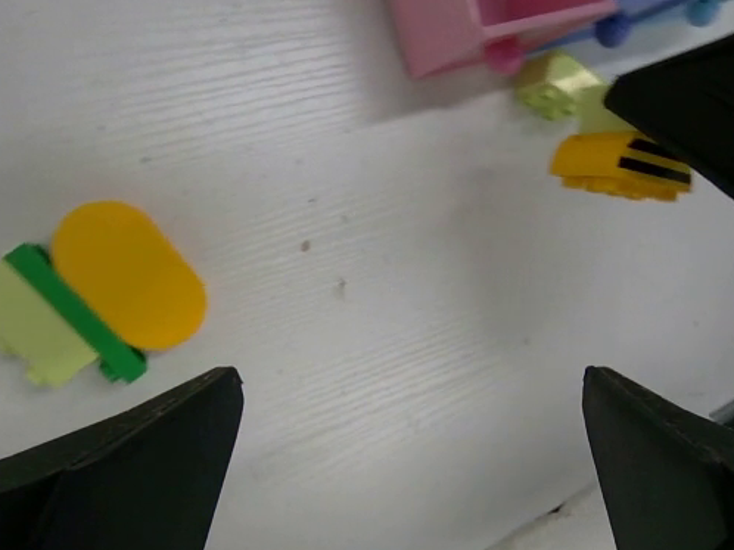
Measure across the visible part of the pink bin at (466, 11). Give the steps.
Physical size ≈ 10.1 cm
Edge pixels: (394, 16), (605, 16)
Size in the image = 605 − 394 = 211 px
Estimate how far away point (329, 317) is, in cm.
29.3
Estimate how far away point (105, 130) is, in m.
0.241
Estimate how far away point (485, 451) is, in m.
0.345
